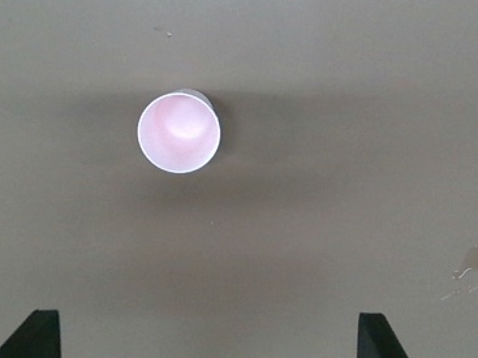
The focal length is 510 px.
If I want the fingers aimed exactly at the pink cup, how do I shift them without going forward, in inches?

2.3 in to the left, 1.1 in up.

Measured only along the gripper's pointing direction, how far away from the fingertips is the pink cup, in inches?

14.9 in.

